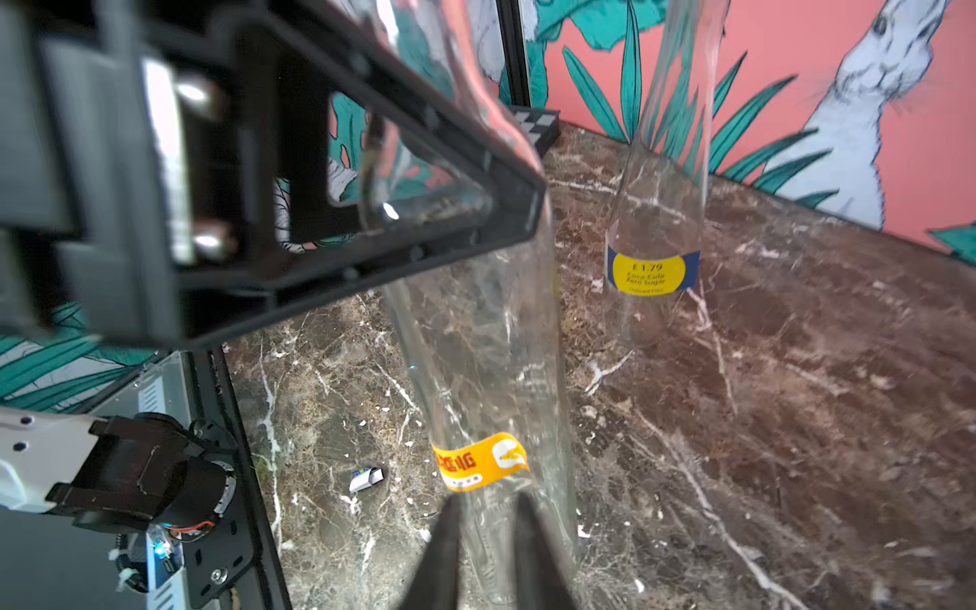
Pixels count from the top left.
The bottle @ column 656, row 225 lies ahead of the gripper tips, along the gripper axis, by 20cm.
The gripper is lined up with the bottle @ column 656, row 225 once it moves 13cm to the right and 3cm up.
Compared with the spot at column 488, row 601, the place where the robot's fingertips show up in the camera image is higher.
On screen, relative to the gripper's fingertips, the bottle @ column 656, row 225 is higher.
